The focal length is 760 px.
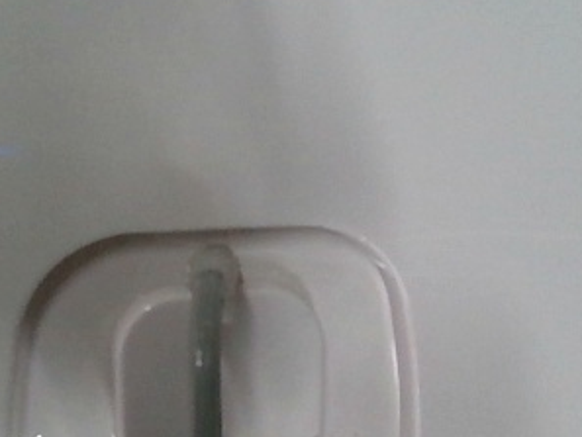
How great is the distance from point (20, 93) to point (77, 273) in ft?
0.14

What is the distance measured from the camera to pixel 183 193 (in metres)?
0.18

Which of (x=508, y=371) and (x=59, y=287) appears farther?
(x=508, y=371)

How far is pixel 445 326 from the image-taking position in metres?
0.21

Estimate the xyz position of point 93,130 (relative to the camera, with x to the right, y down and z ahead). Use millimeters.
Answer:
(-46, -20, 178)

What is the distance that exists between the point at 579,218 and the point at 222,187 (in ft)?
0.32

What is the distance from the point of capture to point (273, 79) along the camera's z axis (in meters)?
0.18

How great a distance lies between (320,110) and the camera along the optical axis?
18.9 cm

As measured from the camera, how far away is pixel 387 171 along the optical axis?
0.644 feet

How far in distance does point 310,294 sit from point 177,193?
0.145 ft

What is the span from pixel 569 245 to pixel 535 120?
0.115 ft

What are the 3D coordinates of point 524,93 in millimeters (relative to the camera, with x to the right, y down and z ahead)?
(59, -31, 200)

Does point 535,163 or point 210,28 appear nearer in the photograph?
point 210,28

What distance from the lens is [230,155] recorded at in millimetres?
186

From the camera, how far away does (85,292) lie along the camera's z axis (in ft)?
0.60

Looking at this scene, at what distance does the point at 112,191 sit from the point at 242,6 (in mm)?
52

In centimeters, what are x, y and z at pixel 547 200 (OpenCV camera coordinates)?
(6.8, -0.4, 20.5)

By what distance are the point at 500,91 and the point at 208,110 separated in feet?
0.24

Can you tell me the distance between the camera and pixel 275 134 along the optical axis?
187 mm

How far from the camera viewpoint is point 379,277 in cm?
20.2

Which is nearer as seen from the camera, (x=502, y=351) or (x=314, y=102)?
(x=314, y=102)
